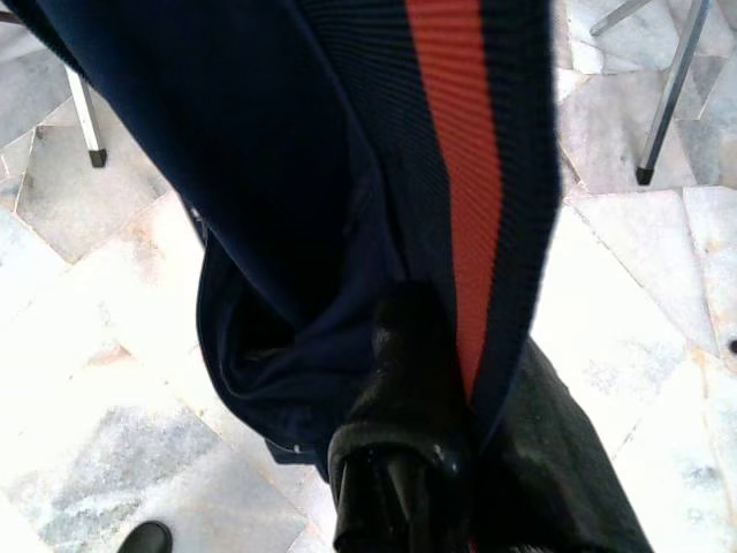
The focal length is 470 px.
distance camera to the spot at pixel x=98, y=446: 70 cm
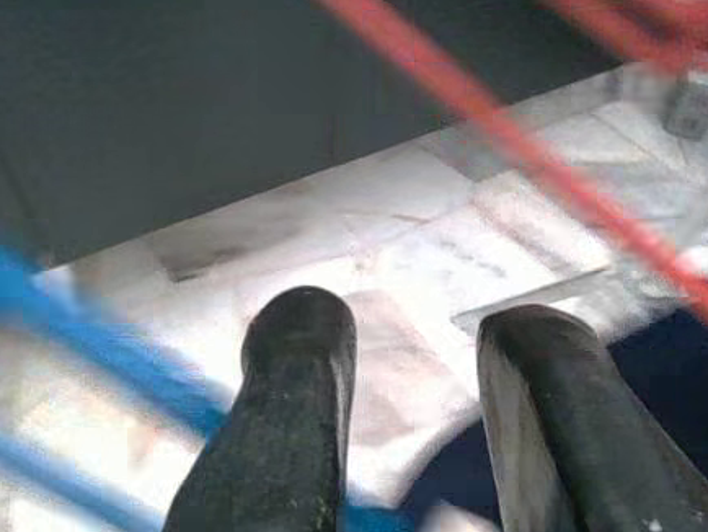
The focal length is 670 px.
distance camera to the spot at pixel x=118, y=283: 102 cm
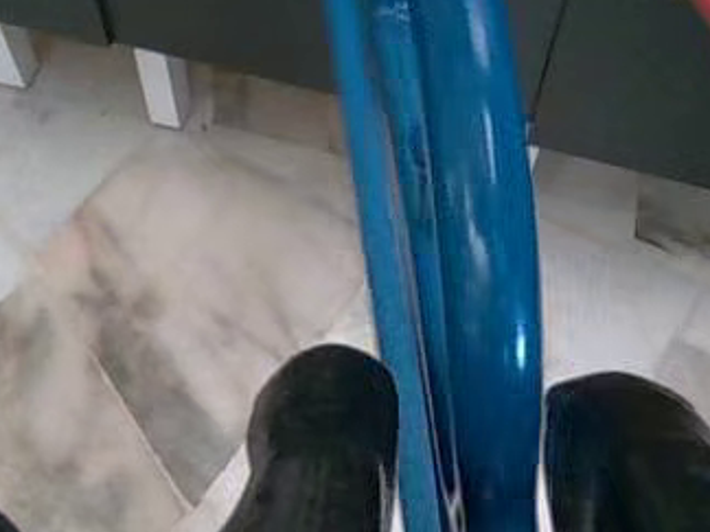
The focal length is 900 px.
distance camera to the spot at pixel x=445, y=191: 10 cm
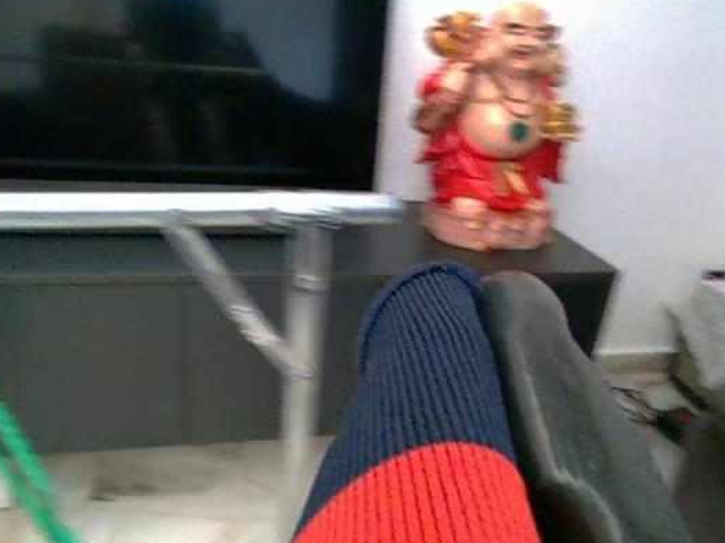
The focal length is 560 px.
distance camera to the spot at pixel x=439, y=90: 99 cm
